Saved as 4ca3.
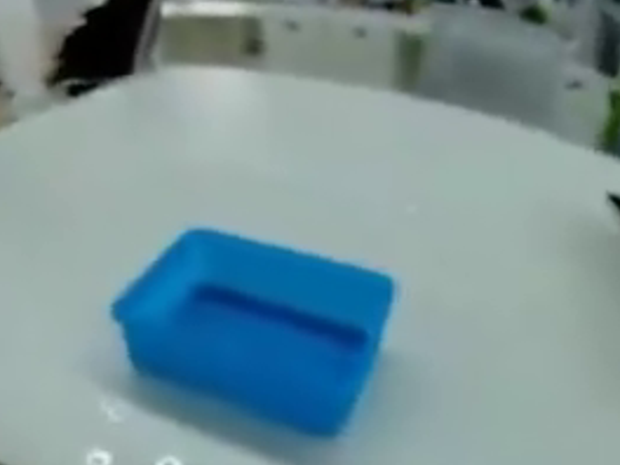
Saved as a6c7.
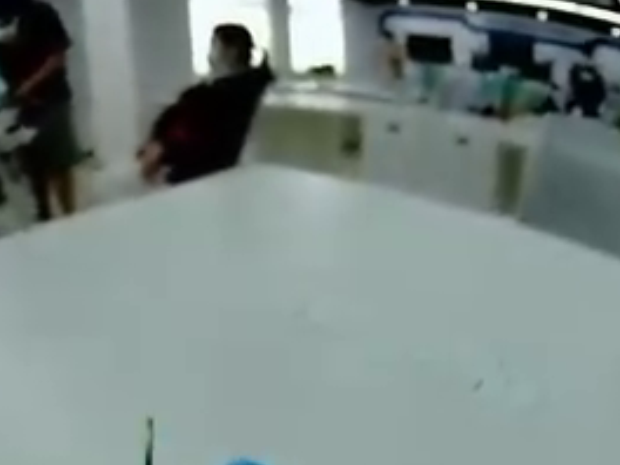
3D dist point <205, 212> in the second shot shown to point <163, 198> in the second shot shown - 12.4cm
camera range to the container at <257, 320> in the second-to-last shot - 38.2cm
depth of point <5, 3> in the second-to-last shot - 319.6cm
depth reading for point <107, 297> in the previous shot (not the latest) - 39.5cm
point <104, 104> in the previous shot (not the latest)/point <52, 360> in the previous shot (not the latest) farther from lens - point <104, 104> in the previous shot (not the latest)
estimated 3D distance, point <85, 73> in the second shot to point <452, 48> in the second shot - 367.2cm
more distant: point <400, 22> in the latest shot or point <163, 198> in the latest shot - point <400, 22> in the latest shot
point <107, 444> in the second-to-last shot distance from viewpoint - 26.7cm
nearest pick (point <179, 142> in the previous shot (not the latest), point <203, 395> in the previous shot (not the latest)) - point <203, 395> in the previous shot (not the latest)
